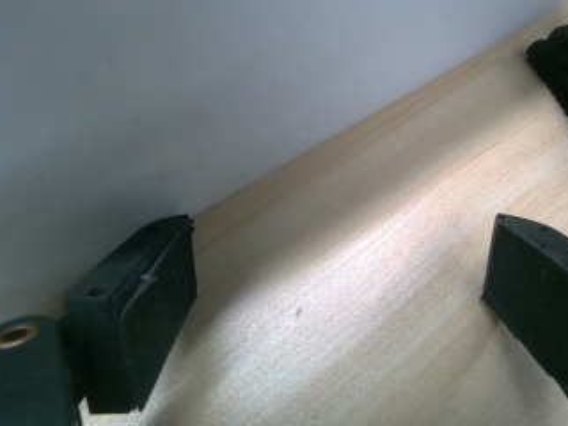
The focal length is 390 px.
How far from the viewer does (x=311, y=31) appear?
78 mm

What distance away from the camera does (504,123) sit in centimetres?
12.9

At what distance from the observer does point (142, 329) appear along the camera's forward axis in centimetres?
6.6

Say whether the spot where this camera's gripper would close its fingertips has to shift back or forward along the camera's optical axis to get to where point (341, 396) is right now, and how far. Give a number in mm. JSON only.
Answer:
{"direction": "back", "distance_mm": 22}

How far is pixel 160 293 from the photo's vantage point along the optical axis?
72 millimetres

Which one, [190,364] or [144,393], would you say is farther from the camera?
[190,364]

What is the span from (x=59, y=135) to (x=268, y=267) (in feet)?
0.199

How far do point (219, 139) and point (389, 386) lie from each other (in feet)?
0.233

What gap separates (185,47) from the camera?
0.208ft

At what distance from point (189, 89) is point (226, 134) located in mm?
18

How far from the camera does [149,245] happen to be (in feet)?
0.250

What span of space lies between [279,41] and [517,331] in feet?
0.252

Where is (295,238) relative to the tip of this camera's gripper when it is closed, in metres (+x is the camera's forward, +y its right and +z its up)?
(-0.002, -0.012, 0.000)

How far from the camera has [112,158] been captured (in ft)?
0.243

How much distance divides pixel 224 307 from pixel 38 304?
0.136ft

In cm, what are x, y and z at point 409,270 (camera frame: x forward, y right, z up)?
(10.5, 3.5, -1.6)

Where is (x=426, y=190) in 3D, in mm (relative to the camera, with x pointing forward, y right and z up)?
(117, 44, 7)

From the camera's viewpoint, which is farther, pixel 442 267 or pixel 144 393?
pixel 442 267

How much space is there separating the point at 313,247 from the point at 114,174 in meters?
0.055

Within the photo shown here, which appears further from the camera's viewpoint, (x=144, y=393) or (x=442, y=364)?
(x=442, y=364)

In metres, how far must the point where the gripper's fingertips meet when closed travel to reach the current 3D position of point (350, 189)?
0.017

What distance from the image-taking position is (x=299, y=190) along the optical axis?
11.9cm

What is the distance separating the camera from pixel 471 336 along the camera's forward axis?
0.315 ft

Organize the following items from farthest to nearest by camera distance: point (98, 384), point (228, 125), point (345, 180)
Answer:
1. point (345, 180)
2. point (228, 125)
3. point (98, 384)

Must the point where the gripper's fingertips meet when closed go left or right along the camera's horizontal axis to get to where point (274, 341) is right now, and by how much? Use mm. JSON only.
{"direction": "left", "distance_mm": 18}

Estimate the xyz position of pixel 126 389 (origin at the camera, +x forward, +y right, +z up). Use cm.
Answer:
(6.2, -2.5, -2.8)

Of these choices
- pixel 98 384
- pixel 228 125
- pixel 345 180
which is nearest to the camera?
pixel 98 384
